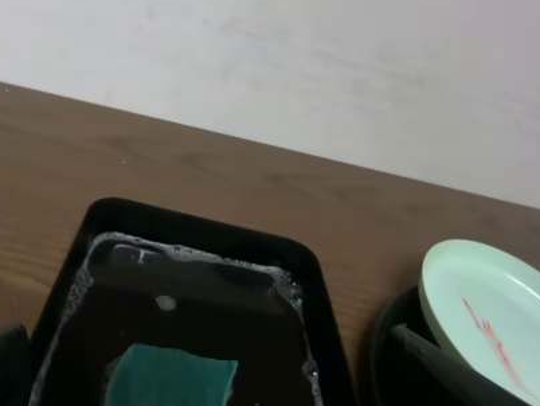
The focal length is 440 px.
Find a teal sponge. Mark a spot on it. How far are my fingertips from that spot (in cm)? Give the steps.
Where the fingertips would meet: pixel (201, 349), depth ~ 9.5 cm
Teal sponge: pixel (168, 387), depth ~ 25.5 cm
Ahead = object depth - fingertip depth = 25.5 - 9.5 = 16.0 cm
Right of the fingertips ~ -2.1 cm
Down from the fingertips ~ 7.9 cm
Distance = sqrt(ahead**2 + right**2 + down**2) = sqrt(16.0**2 + (-2.1)**2 + 7.9**2) = 18.0 cm
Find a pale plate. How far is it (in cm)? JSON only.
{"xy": [508, 323], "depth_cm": 38.3}
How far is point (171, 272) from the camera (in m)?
0.335
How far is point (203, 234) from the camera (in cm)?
34.5
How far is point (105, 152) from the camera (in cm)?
47.5
